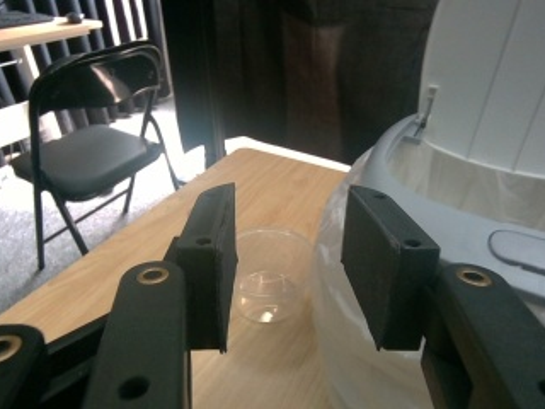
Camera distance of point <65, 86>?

34 inches

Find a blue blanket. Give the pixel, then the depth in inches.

blue blanket not visible

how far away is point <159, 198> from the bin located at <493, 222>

66 inches

